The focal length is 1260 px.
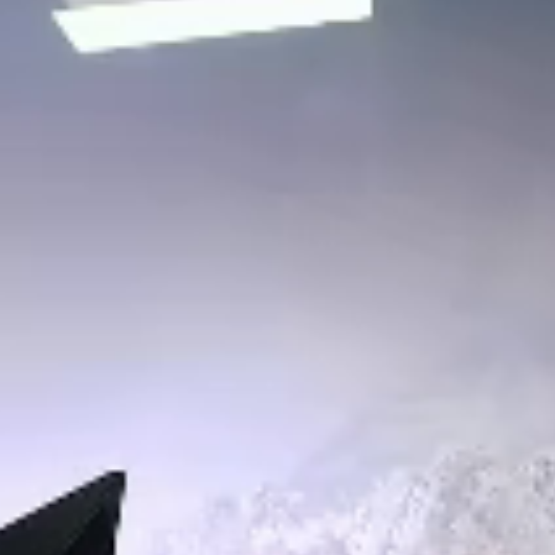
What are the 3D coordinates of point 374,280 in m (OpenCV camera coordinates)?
(0.055, 0.002, 0.711)

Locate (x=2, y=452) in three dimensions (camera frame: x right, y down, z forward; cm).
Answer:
(-12.5, 8.0, 57.6)

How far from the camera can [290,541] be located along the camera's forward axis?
0.586 m

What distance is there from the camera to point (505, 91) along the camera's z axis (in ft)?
2.814

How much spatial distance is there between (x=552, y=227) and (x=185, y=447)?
0.302 meters

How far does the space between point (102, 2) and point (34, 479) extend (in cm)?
34.5

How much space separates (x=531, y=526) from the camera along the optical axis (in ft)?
2.070

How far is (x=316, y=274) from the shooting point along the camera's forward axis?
0.700 metres

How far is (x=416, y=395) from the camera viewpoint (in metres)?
0.666

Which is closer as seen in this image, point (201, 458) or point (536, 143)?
point (201, 458)

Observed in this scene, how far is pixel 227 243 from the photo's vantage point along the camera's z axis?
0.696 m

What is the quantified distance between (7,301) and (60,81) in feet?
0.547

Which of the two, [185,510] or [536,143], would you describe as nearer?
[185,510]

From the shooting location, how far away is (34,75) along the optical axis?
28.95 inches

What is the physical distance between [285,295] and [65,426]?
0.151 metres

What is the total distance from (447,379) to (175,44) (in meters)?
0.277

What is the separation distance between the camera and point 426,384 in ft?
2.203

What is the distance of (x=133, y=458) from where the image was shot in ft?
1.945

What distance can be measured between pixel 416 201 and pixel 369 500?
0.219m

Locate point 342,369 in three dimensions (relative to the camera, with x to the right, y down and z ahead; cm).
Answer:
(3.5, 4.9, 66.3)
